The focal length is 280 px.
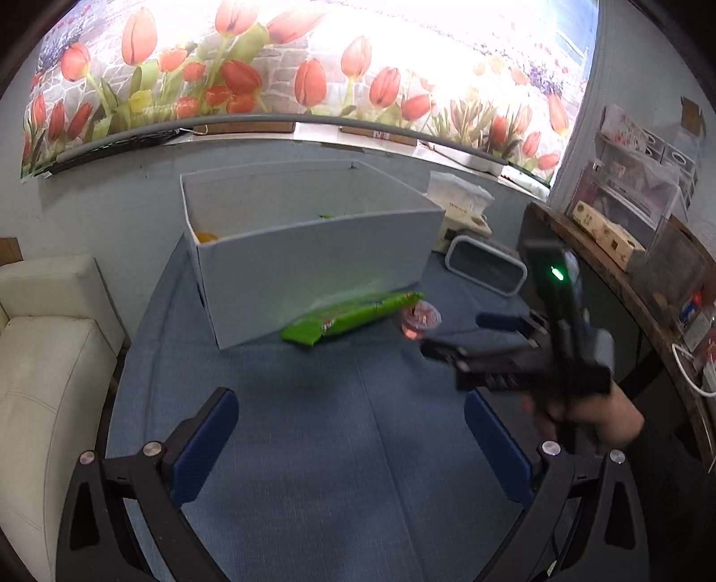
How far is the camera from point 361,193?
434 mm

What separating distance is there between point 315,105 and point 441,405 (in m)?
0.523

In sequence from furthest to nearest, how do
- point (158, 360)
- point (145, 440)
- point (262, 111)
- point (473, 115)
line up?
point (473, 115)
point (262, 111)
point (158, 360)
point (145, 440)

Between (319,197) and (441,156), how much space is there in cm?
45.2

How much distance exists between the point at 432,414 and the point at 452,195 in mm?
363

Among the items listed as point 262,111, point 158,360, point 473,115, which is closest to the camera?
point 158,360

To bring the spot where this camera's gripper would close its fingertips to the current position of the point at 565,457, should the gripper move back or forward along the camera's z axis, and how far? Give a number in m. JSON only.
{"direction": "back", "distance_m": 0.075}

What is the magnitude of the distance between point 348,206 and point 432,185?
0.154 m

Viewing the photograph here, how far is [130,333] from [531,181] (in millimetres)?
1386

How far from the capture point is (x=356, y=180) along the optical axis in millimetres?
435

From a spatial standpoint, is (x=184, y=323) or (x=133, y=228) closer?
(x=184, y=323)

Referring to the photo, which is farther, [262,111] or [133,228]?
[133,228]

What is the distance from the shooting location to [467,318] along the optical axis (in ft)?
1.175

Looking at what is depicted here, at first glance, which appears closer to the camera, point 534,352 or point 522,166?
point 534,352

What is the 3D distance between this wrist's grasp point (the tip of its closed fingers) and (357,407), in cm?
11.8

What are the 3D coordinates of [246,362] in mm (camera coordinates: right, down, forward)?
(-102, 51, 246)

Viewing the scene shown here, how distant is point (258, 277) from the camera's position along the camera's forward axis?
0.220 m

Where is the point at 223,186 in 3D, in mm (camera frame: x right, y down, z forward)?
(-179, -169, 321)

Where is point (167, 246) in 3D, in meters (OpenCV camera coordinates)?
(-0.450, -0.151, 0.544)

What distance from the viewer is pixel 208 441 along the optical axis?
0.078 meters

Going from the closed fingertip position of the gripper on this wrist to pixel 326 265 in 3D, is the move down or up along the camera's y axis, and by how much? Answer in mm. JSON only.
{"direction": "up", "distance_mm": 76}

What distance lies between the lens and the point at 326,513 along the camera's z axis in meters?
0.163

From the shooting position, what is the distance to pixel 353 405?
236mm

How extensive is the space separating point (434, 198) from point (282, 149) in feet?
1.025

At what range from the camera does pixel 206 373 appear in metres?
0.226

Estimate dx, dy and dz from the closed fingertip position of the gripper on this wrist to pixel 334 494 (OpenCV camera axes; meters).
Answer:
(-0.014, 0.105, 0.044)

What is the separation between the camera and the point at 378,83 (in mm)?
397
